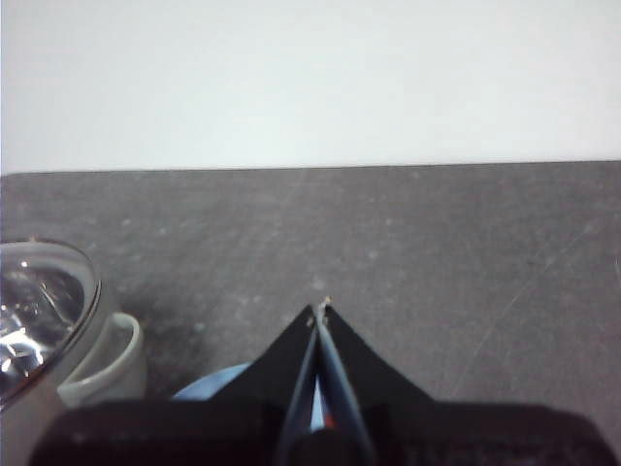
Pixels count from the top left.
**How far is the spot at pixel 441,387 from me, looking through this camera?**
I'd say 39.1 cm.

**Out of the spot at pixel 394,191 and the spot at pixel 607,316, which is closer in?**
The spot at pixel 607,316 is in front.

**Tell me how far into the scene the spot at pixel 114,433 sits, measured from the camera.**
The camera is 5.2 cm from the spot at pixel 114,433.

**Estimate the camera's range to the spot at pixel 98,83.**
I'd estimate 81.0 cm.

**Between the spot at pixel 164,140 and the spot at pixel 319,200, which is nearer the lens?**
The spot at pixel 319,200 is closer to the camera.

